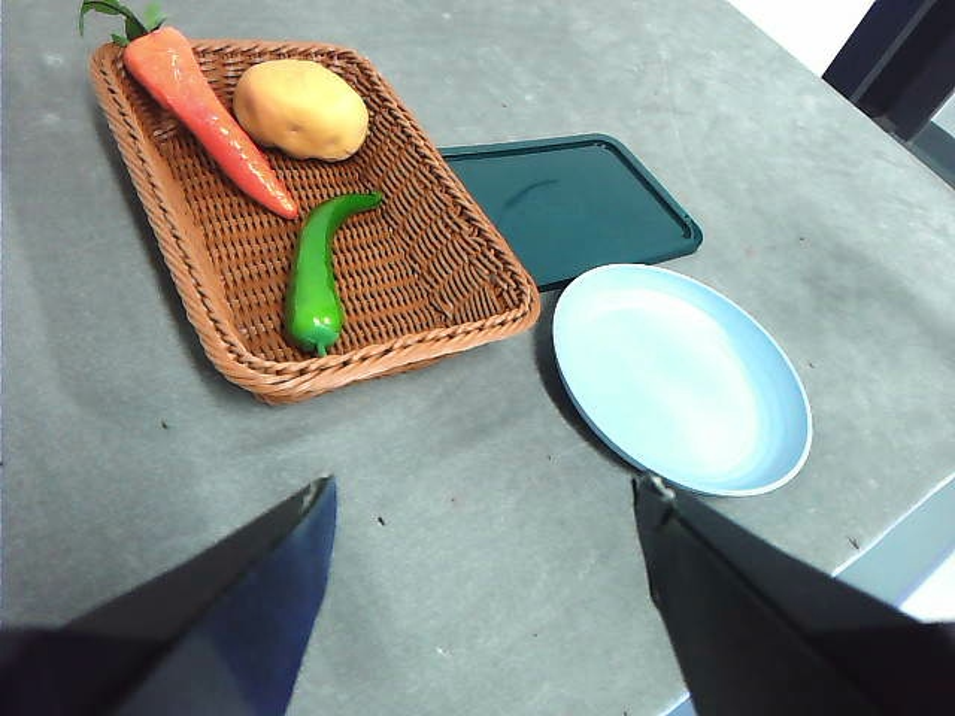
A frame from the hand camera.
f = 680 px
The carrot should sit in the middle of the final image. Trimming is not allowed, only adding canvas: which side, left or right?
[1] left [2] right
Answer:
1
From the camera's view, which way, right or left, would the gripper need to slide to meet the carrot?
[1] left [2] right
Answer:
1
